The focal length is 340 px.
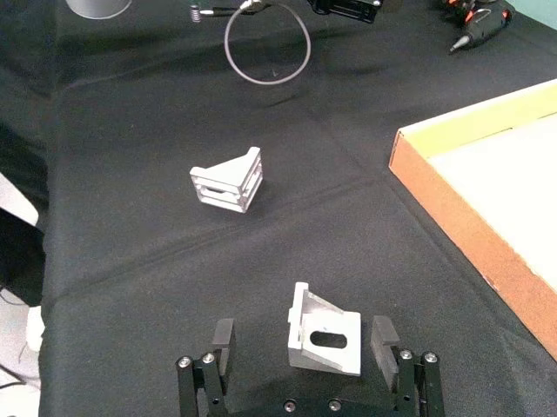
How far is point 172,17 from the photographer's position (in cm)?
48.0

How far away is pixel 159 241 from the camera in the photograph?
0.833 ft

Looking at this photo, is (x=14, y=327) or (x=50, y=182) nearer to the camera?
(x=50, y=182)

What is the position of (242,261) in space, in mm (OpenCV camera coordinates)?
(-25, 37, 240)

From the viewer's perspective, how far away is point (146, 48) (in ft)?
1.417

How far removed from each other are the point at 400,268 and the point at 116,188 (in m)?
0.235

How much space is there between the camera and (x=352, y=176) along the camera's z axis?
0.942 feet

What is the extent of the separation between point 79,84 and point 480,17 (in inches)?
18.74

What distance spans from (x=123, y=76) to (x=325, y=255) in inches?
12.71

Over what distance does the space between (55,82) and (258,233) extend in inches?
12.71

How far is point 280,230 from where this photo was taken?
25.6cm

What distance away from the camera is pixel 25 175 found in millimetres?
1018

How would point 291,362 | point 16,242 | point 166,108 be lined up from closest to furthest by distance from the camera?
point 291,362
point 166,108
point 16,242

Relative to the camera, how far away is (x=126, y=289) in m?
0.230

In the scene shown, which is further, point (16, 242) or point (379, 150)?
point (16, 242)

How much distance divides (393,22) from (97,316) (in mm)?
480

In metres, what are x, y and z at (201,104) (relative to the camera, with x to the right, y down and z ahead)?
(-0.080, -0.109, 0.356)

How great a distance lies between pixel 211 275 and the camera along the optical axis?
23.5 cm

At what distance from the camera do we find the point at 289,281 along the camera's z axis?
0.754 ft

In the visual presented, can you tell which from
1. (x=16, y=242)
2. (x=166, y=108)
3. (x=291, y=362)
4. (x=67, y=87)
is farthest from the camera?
(x=16, y=242)

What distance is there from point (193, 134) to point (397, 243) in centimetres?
20.9

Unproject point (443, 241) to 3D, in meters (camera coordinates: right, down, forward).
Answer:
(0.119, 0.023, 0.244)

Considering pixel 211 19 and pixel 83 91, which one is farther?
pixel 211 19
